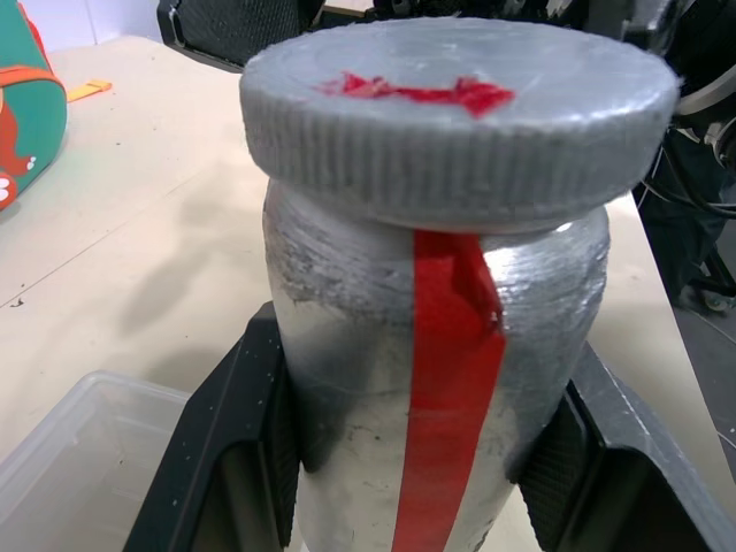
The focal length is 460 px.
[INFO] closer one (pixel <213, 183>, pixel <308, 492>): pixel <308, 492>
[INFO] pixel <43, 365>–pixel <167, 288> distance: 7.8 centimetres
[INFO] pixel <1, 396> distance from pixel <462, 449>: 25.2 centimetres
